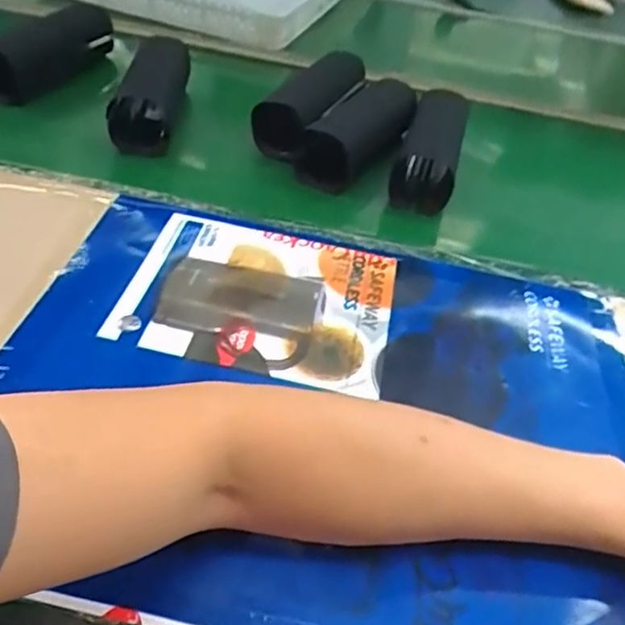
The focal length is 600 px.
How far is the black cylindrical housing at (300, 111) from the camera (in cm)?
78.3
